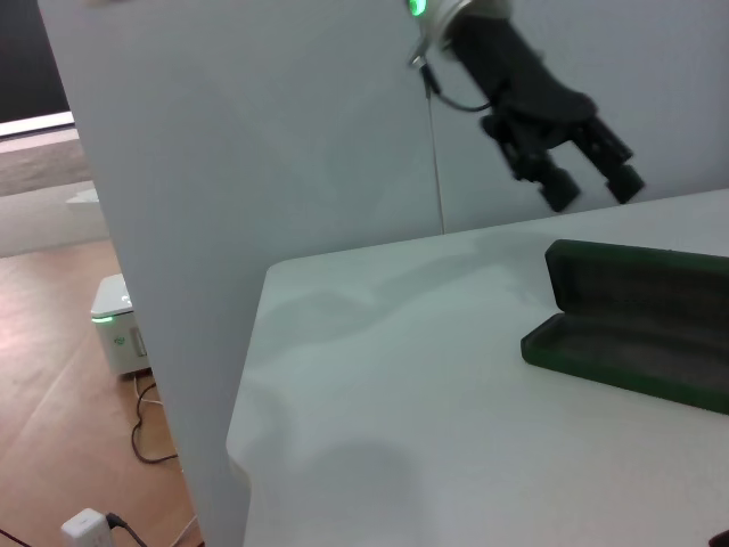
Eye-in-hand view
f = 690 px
- Depth of the point at (166, 143) from the viewer (metres)?
- Maybe 0.75 meters.
- Depth of the point at (662, 149) from the viewer (metres)?
- Maybe 0.85 meters.
- Depth of the point at (30, 276) from the viewer (metres)?
- Maybe 3.01 meters.
- Depth of the point at (80, 410) from the viewer (metres)?
- Maybe 1.97 meters.
- Depth of the point at (15, 494) from the viewer (metres)?
- Maybe 1.66 meters.
